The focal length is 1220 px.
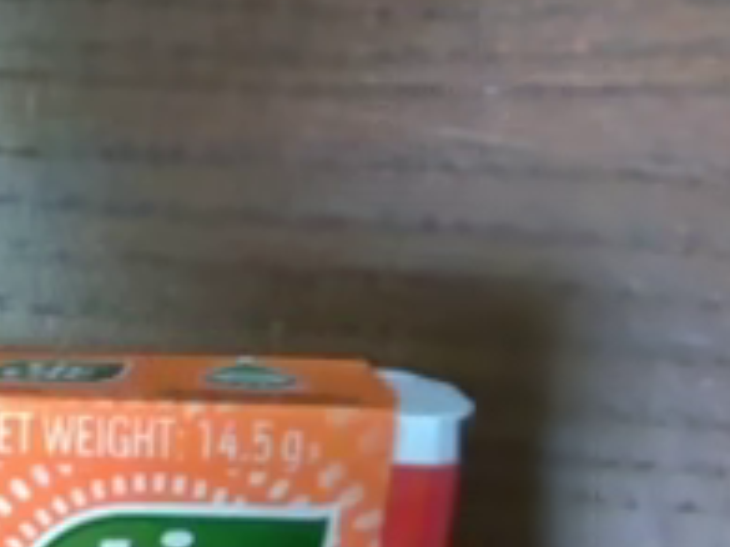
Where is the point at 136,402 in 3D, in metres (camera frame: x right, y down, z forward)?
(-0.014, 0.008, 0.072)

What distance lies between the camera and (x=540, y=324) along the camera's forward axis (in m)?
0.095

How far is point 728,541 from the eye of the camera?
0.099 metres

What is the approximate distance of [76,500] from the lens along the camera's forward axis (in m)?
0.072

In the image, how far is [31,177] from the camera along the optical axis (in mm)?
86

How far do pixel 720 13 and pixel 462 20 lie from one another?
18 millimetres

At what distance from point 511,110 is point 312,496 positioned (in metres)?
0.033

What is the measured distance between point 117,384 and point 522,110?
0.117 ft

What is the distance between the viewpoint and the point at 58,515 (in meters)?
0.072

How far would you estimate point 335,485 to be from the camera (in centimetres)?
7.5

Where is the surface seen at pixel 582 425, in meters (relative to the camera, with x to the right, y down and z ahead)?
(0.016, 0.012, 0.096)

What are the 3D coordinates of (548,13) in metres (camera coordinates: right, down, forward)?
(0.012, -0.018, 0.092)

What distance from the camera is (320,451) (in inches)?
2.94

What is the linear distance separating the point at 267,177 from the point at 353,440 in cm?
2.3

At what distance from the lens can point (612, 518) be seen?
0.097m

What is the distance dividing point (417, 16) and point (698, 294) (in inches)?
1.14

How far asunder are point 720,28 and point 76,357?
0.168ft

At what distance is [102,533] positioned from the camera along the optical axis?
7.3 centimetres
